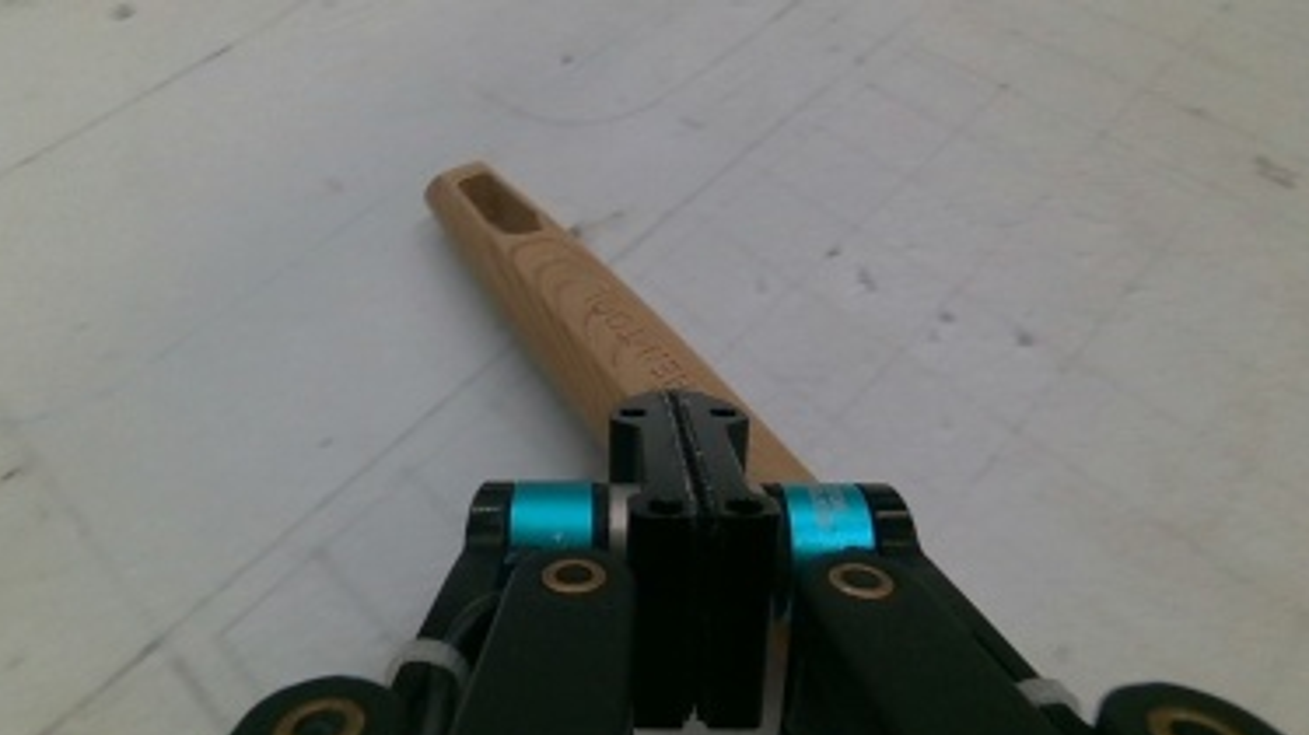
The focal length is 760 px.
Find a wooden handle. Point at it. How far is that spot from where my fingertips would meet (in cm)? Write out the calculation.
Where the fingertips would meet: at (663, 470), depth: about 11.4 cm
Wooden handle: at (610, 355), depth: about 11.5 cm
Ahead = object depth - fingertip depth = 11.5 - 11.4 = 0.1 cm
Right of the fingertips: about -0.8 cm
Down from the fingertips: about -1.7 cm
Distance = sqrt(ahead^2 + right^2 + down^2) = sqrt(0.1^2 + (-0.8)^2 + (-1.7)^2) = 1.9 cm
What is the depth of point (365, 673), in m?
0.12
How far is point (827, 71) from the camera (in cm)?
18.1
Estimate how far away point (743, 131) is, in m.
0.17
